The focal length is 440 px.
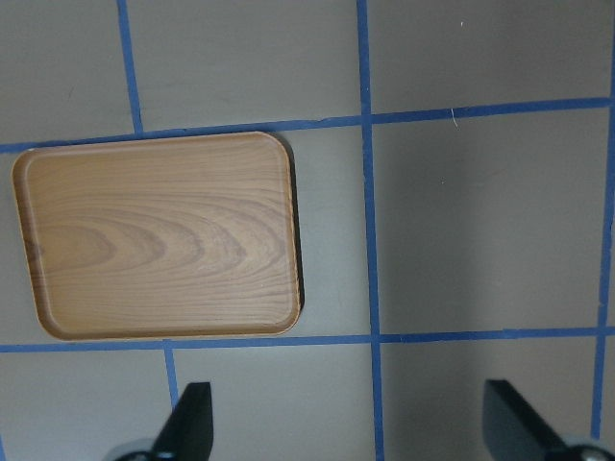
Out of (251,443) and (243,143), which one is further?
(251,443)

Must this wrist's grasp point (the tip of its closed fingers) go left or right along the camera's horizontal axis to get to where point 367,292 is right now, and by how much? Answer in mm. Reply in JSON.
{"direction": "right", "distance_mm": 50}

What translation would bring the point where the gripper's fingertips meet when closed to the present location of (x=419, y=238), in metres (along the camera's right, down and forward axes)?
(0.103, -0.049, 0.315)

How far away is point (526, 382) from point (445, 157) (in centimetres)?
26.9

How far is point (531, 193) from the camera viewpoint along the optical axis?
45.6 centimetres

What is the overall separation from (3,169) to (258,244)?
30.0 cm

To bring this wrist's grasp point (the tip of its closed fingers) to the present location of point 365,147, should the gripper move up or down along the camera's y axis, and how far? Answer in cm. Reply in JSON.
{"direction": "up", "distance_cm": 14.4}

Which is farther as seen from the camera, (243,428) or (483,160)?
(243,428)

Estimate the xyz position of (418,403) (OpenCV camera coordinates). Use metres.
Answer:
(0.123, 0.201, 0.512)

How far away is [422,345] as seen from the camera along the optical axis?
498 millimetres

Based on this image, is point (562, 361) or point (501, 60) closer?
point (501, 60)

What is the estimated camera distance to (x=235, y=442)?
0.54 meters

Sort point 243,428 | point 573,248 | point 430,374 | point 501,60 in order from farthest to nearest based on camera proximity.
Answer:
point 243,428 → point 430,374 → point 573,248 → point 501,60

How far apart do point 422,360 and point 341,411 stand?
0.372 ft

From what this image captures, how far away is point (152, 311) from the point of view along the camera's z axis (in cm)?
51.6

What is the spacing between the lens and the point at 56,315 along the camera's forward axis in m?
0.53

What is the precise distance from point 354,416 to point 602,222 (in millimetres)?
343

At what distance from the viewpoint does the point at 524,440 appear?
0.390 ft

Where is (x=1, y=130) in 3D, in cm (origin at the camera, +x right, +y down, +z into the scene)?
(-34.4, -11.0, 49.0)

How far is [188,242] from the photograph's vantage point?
1.627 ft

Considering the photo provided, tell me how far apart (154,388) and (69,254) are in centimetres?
18.8

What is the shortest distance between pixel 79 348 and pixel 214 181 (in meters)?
0.27

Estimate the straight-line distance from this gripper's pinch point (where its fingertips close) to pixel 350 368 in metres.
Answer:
0.37

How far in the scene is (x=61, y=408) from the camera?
55.3 centimetres

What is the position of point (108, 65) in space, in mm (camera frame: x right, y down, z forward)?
(-215, -173, 467)

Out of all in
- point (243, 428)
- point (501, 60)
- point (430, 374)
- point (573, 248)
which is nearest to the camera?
point (501, 60)

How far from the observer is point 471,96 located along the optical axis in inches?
17.46
